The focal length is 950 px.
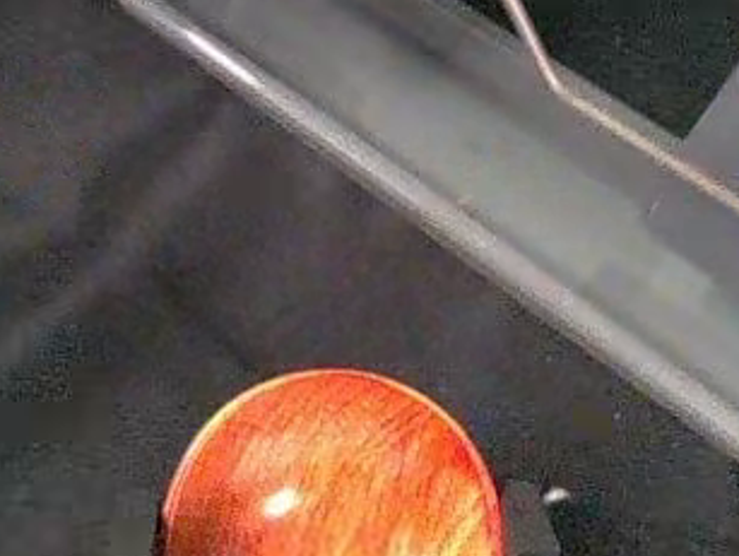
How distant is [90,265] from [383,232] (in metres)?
0.080

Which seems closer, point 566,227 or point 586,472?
point 586,472

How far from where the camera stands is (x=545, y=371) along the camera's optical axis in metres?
0.254

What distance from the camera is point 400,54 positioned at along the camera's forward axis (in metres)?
0.282

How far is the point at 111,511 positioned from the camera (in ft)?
0.738

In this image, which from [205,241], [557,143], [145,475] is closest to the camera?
[145,475]

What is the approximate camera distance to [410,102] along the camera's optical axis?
27.6 centimetres

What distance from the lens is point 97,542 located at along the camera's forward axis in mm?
222

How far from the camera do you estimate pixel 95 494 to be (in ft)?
0.741

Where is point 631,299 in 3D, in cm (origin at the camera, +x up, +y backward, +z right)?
(-0.5, -25.9, 6.8)

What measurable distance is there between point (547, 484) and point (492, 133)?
0.097m

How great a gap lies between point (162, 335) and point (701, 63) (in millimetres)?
193

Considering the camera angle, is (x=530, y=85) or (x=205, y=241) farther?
(x=530, y=85)

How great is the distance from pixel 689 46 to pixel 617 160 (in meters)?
0.065

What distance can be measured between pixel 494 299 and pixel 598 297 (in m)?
0.027

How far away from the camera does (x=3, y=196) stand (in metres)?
0.252

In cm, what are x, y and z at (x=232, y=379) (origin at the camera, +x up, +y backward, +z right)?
(-2.5, -24.2, -3.5)

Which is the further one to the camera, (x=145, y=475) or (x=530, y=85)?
(x=530, y=85)

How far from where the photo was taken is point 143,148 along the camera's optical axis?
0.264 m

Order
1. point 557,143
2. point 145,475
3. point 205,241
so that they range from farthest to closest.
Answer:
point 557,143 > point 205,241 > point 145,475

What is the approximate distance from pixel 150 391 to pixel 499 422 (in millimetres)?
88

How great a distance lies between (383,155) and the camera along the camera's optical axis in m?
0.269

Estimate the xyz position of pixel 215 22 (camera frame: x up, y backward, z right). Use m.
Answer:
(0.077, -0.279, -0.047)
